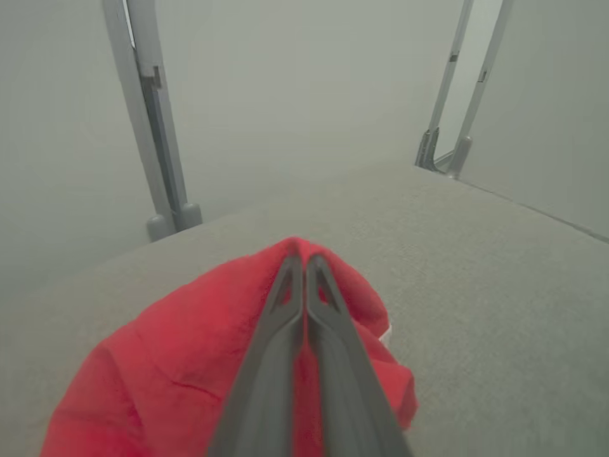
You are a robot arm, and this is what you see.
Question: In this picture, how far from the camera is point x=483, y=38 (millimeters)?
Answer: Somewhere near 999mm.

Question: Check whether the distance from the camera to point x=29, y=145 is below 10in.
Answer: no

